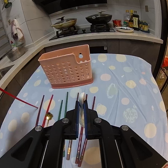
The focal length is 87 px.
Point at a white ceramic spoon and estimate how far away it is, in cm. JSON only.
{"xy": [81, 98], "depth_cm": 11.5}
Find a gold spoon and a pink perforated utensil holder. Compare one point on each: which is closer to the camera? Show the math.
Gold spoon: pixel (48, 116), depth ≈ 26.7 cm
Pink perforated utensil holder: pixel (65, 70), depth ≈ 30.7 cm
Comparison: 26.7 < 30.7
Answer: gold spoon
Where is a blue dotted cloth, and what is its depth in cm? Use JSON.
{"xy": [123, 86], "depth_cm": 31.5}
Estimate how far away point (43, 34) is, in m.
1.004
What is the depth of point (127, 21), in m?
0.842
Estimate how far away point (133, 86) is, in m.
0.302
